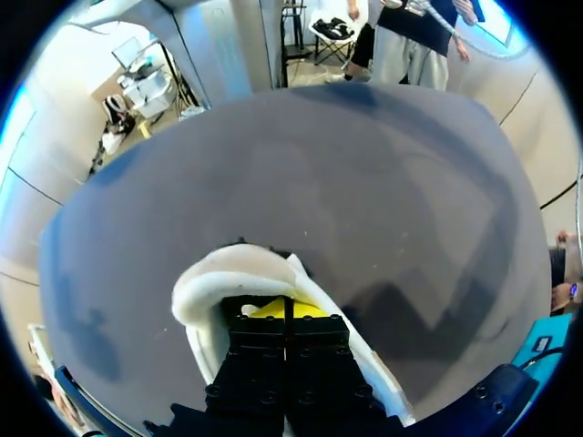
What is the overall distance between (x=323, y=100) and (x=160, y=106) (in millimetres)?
2056

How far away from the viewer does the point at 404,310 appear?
15.7cm

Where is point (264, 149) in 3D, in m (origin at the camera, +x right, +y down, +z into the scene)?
(-0.031, -0.090, 0.224)

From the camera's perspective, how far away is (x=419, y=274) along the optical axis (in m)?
0.168

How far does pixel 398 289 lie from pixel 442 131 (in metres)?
0.291

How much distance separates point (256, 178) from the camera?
0.692ft

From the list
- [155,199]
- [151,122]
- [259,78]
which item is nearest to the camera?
[155,199]

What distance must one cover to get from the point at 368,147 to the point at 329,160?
6.1cm

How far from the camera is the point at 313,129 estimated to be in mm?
232

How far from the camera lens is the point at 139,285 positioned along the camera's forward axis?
17.5 centimetres

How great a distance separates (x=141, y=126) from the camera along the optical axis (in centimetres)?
142.8

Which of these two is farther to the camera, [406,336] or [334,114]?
[334,114]

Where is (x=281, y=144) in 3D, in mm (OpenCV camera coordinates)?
(-11, -98, 226)

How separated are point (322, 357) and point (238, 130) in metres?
0.267

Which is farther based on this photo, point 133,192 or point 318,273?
point 133,192

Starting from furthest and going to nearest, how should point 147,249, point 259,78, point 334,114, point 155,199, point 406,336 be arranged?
1. point 259,78
2. point 334,114
3. point 155,199
4. point 147,249
5. point 406,336

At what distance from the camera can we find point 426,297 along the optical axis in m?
0.159

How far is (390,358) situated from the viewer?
14.2 cm

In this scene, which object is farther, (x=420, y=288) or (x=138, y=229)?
(x=138, y=229)

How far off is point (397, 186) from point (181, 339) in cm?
30.1

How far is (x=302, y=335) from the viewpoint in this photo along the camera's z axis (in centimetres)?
7.3

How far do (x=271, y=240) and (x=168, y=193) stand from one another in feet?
0.498

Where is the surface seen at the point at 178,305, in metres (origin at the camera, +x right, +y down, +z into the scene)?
(-0.055, 0.041, 0.078)
